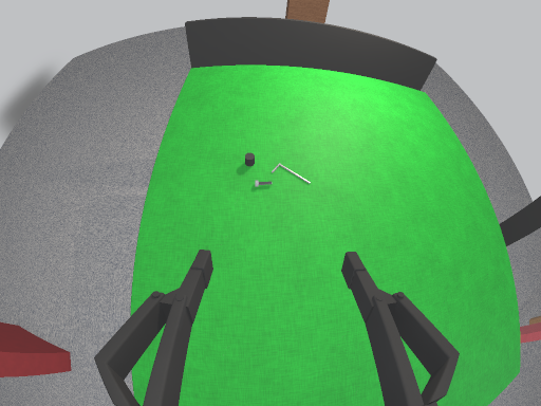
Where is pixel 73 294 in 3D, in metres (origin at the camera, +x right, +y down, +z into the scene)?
(-1.345, 0.624, 0.985)

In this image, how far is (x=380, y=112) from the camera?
1.833 feet

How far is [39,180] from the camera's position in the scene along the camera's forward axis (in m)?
1.37

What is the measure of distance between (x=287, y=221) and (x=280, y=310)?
14.8 cm

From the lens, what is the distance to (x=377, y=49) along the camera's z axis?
59.6 cm

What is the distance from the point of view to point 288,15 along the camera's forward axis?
4.993ft

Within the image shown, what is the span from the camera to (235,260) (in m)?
0.34

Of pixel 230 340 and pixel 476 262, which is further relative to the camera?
pixel 476 262

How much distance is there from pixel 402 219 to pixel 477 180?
1.349 feet

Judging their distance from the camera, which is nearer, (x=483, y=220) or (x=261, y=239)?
(x=261, y=239)

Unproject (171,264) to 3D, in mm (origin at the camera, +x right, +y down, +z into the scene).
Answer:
(-160, 100, 323)

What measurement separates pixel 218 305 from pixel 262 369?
120 millimetres

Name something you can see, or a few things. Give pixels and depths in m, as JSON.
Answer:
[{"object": "cap", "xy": [249, 160], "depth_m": 0.407}, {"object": "hex key", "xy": [291, 171], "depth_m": 0.422}]

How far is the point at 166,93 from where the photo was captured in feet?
6.46

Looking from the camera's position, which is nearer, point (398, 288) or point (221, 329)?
point (221, 329)

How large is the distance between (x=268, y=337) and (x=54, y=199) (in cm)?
218.7

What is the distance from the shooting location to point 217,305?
0.986 ft

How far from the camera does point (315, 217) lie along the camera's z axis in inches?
15.04
